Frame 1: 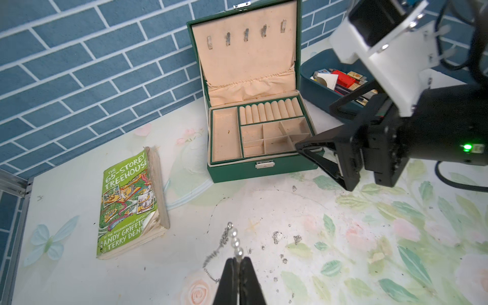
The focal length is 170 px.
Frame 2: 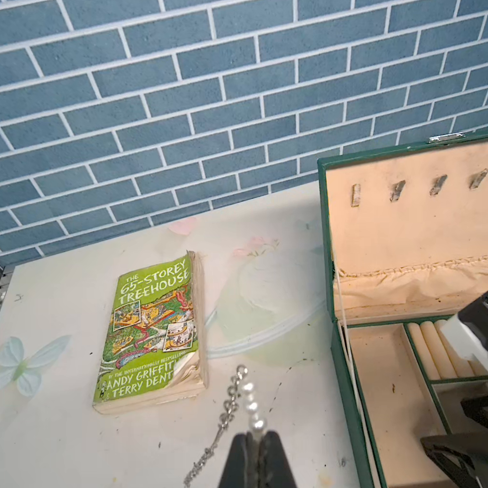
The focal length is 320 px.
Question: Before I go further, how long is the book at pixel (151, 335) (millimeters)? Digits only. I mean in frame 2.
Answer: 193

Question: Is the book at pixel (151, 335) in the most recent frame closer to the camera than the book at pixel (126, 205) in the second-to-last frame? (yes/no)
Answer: No

